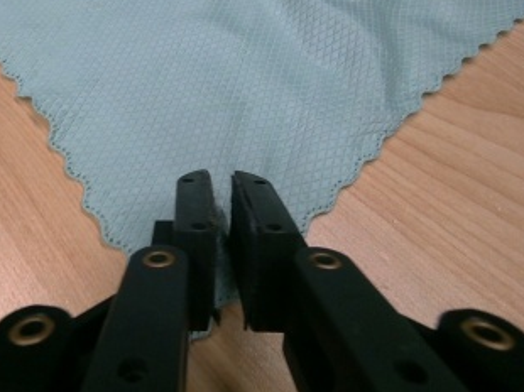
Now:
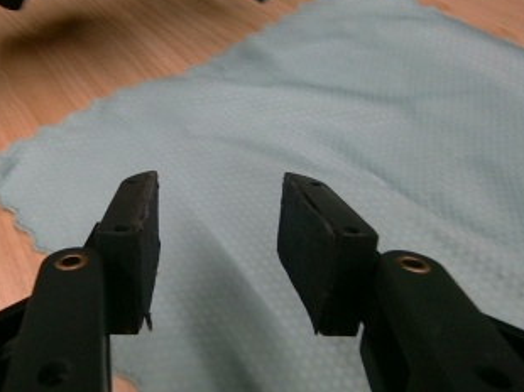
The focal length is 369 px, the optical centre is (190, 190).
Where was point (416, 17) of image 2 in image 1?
out of view
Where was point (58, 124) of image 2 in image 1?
out of view
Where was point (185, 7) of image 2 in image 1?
out of view
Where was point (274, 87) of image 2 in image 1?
out of view
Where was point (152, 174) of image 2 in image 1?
on the gripper
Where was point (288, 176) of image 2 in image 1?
on the gripper
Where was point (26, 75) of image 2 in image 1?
out of view
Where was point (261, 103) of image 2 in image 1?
out of view
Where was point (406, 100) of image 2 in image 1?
out of view
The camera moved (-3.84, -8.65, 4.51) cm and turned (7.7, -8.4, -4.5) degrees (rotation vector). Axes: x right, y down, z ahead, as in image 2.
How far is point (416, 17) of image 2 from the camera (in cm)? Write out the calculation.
Same point in image 1: out of view, so can't triangulate
Depth by eye ≈ 21.2 cm
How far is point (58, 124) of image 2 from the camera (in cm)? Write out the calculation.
Same point in image 1: out of view, so can't triangulate
Depth by eye ≈ 18.0 cm
